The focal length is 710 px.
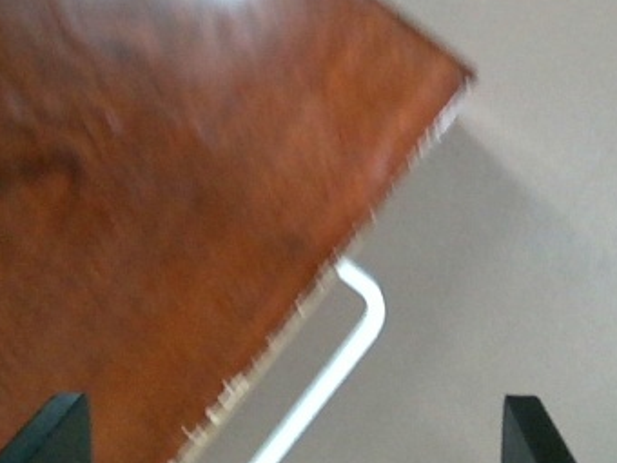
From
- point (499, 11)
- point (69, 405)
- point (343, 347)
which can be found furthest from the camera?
point (343, 347)

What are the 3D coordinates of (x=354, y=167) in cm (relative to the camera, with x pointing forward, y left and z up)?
(25.0, -1.7, 2.3)

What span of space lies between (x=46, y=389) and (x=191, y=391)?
5.6 centimetres

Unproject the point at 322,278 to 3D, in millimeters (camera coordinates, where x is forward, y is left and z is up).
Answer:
(257, -5, -17)

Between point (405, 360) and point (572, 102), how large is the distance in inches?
7.93

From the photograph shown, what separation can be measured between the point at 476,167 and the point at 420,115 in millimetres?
220

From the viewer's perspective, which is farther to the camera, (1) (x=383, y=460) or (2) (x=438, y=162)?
(1) (x=383, y=460)

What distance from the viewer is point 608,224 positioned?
0.449 metres

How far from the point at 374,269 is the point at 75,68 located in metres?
0.263

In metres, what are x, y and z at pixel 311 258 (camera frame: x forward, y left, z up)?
(0.256, -0.001, -0.009)

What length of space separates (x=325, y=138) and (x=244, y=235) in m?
0.046

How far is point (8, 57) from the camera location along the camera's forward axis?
259 mm

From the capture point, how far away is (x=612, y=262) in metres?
0.452

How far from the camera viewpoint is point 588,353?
46.2 centimetres

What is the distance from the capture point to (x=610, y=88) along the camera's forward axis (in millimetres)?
437

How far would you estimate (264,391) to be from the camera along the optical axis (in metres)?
0.489

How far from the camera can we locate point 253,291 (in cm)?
26.0

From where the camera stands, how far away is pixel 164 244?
10.29 inches

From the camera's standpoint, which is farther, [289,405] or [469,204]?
[289,405]

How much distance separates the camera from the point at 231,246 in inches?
10.18

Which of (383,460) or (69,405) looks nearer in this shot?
(69,405)

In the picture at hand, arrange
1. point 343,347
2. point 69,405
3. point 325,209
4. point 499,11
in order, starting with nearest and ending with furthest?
point 69,405
point 325,209
point 499,11
point 343,347

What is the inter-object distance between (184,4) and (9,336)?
0.460 ft
